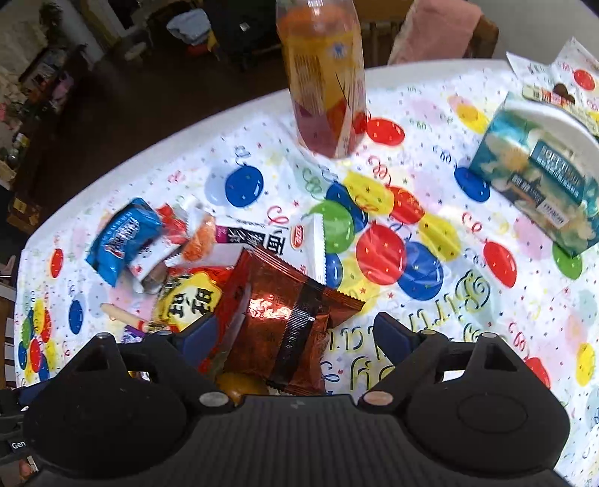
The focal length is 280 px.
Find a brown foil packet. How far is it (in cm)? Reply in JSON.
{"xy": [277, 315], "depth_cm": 18.0}
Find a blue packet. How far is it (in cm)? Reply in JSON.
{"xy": [136, 224], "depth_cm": 22.1}
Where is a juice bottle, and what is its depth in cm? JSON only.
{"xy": [319, 33], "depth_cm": 15.3}
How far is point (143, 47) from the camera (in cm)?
197.0
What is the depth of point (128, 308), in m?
0.26
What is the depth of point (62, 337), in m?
0.26
